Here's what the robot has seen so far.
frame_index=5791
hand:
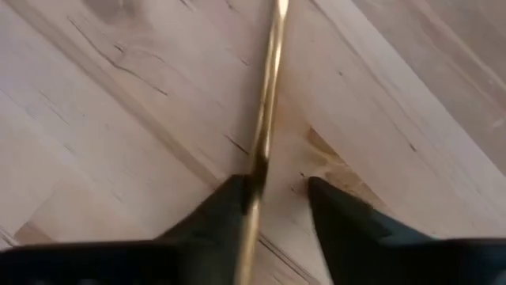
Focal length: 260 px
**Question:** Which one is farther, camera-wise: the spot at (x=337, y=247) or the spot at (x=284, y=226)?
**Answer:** the spot at (x=284, y=226)

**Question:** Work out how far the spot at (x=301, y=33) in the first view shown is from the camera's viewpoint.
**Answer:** about 9.1 cm

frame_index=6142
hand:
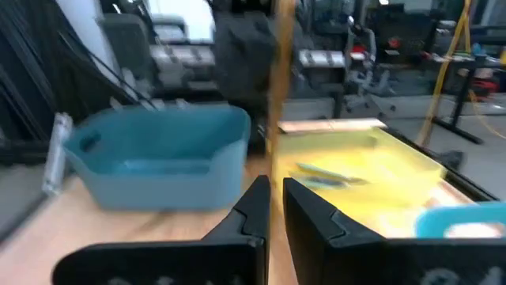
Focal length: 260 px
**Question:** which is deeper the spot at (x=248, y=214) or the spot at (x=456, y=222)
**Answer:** the spot at (x=456, y=222)

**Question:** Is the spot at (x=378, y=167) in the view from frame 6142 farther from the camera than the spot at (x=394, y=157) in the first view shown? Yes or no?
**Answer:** yes

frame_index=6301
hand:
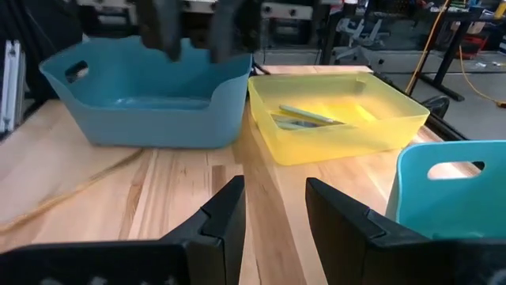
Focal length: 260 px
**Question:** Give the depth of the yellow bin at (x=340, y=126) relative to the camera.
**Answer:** about 35.5 cm

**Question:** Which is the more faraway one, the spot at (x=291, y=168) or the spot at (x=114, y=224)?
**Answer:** the spot at (x=291, y=168)

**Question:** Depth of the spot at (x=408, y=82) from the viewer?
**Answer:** about 294.9 cm

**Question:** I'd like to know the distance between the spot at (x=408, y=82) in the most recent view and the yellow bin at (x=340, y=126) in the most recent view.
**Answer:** about 313.3 cm

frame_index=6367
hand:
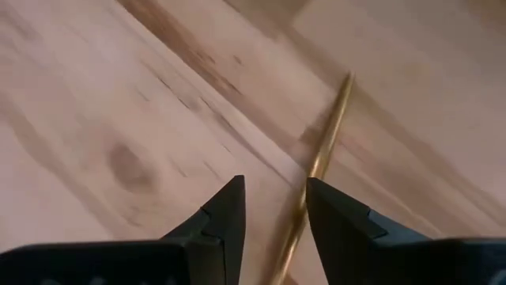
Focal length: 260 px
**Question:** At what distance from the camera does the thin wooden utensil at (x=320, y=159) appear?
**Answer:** about 13.6 cm

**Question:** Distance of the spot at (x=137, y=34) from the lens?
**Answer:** about 15.6 cm

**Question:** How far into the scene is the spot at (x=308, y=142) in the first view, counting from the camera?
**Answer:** about 9.9 cm

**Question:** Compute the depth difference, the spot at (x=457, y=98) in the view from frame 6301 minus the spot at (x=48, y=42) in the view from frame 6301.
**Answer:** about 216.6 cm

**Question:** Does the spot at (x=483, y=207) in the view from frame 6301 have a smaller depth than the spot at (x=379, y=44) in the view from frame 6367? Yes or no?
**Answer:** no

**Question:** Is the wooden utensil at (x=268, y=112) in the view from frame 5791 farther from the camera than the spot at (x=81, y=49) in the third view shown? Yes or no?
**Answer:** no

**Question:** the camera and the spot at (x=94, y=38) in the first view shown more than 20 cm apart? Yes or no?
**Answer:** no

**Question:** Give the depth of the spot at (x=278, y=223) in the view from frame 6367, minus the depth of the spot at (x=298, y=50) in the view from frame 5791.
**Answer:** 4.0 cm

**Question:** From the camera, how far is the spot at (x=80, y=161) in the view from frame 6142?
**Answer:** about 35.5 cm

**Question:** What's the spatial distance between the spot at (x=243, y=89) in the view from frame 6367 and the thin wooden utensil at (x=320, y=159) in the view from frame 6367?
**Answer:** about 5.7 cm

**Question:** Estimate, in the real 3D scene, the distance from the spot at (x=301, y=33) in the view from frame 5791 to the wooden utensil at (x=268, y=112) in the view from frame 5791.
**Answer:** about 3.0 cm

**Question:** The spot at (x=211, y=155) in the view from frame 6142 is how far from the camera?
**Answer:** about 54.1 cm

